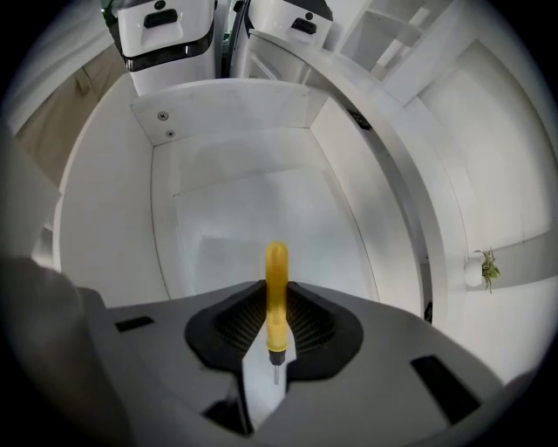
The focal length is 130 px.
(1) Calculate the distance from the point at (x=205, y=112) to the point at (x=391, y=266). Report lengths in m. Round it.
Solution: Approx. 0.35 m.
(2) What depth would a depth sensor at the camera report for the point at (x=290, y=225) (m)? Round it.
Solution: Approx. 0.16 m.
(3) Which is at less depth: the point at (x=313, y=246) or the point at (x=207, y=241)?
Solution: The point at (x=207, y=241).
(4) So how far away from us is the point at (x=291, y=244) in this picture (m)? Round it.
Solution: Approx. 0.15 m.
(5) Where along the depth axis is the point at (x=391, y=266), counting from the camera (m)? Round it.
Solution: Approx. 0.15 m.
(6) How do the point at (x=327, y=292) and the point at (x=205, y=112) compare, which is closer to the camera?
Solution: The point at (x=327, y=292).
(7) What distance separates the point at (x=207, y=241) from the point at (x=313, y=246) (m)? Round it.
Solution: Approx. 0.12 m.
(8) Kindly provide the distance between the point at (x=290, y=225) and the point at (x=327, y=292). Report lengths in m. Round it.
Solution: Approx. 0.09 m.
